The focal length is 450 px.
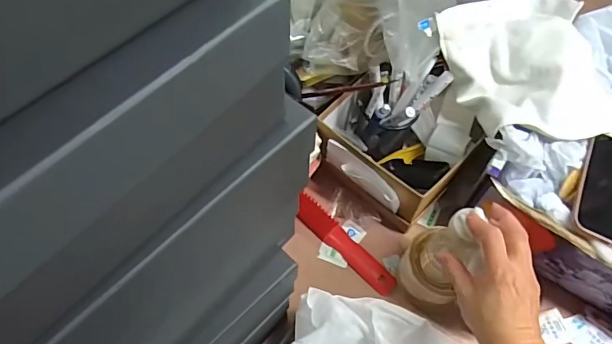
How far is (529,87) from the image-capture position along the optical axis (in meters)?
0.595

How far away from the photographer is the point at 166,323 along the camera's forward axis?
327 millimetres

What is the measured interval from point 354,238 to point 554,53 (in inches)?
13.99

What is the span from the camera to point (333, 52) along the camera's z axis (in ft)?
2.113

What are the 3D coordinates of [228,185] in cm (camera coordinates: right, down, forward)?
(-4.6, 0.8, 26.9)

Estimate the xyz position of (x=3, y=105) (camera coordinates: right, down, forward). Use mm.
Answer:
(-107, -23, 160)

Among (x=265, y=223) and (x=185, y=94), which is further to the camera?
(x=265, y=223)

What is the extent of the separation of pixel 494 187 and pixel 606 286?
0.189 meters

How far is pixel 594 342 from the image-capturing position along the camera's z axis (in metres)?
0.584

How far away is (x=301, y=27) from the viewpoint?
70.7cm

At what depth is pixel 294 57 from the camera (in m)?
0.697

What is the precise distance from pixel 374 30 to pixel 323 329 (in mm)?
405

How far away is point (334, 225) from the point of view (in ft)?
2.165

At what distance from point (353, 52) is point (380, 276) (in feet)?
1.043

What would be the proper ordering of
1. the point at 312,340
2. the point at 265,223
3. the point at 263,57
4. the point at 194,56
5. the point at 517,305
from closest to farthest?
1. the point at 194,56
2. the point at 263,57
3. the point at 265,223
4. the point at 517,305
5. the point at 312,340

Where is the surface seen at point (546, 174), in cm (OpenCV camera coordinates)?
(29.5, 0.3, 55.5)

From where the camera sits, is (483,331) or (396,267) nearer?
(483,331)

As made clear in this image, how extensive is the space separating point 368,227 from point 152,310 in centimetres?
41.0

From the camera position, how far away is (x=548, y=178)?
55.3 centimetres

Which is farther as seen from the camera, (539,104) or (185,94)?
(539,104)

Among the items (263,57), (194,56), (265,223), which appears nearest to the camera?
(194,56)

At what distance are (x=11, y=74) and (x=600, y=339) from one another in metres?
0.693

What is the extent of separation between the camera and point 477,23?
23.50 inches
